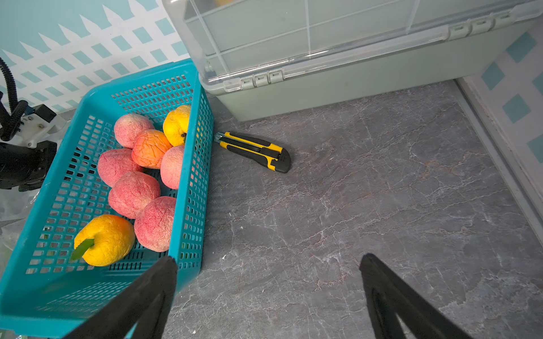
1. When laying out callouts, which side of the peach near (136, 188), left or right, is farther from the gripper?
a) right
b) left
b) left
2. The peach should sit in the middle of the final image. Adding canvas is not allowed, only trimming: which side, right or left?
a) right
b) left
a) right
